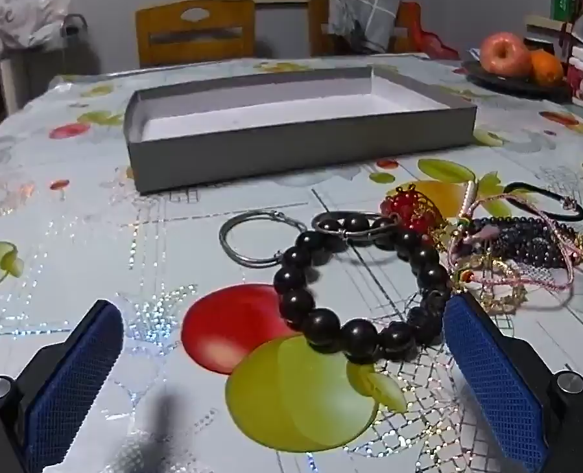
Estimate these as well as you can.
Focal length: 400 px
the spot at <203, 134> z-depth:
25.0 cm
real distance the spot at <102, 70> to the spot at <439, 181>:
143.1 cm
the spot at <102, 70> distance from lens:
129.3 cm
